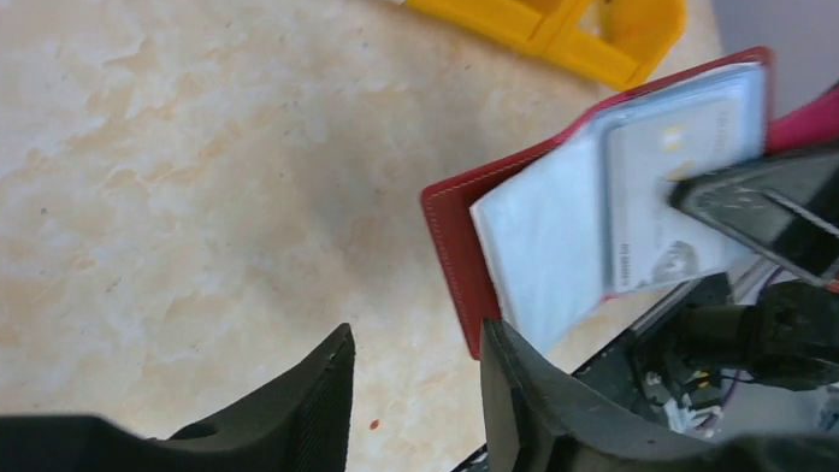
Compared with the jaws, the whitish credit card @ x=680, y=143 is further to the right in the image.
Which way the whitish credit card @ x=680, y=143 moves to reach the red cover @ x=449, y=195, left or right in the image: left.
